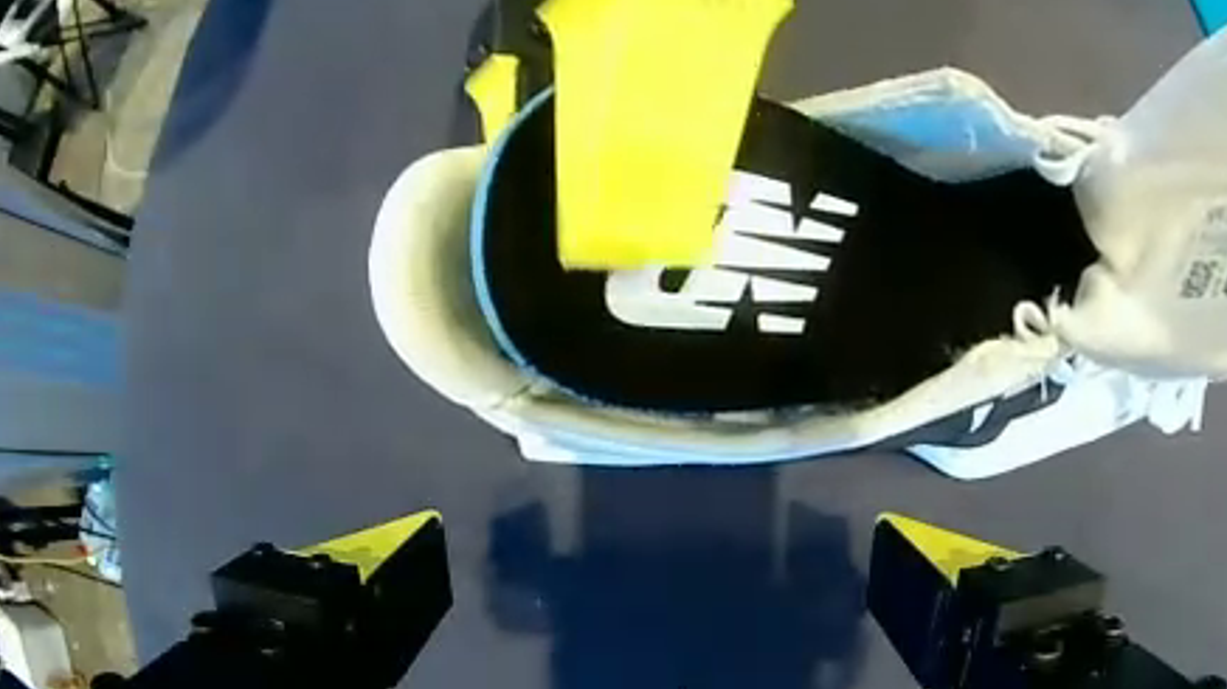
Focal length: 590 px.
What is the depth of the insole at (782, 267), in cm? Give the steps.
Physical span ≈ 5.6 cm
Edges: (779, 406), (787, 108)
Span in pixels = sqrt((787 - 779)^2 + (406 - 108)^2) = 298 px
Depth = focal length * physical span / span in pixels = 590 * 5.6 / 298 = 11.1 cm
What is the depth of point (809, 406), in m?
0.115
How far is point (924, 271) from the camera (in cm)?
11.5
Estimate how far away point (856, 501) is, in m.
0.196
